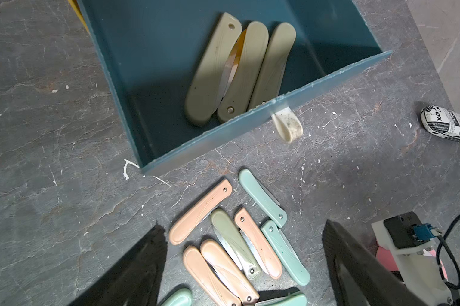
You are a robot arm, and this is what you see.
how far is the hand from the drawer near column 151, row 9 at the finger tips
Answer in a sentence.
The drawer near column 151, row 9 is located 173 millimeters from the end effector's fingertips.
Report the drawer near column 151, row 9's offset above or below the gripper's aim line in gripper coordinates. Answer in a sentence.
The up/down offset of the drawer near column 151, row 9 from the tool axis, in the gripper's frame, is 92 millimeters up.
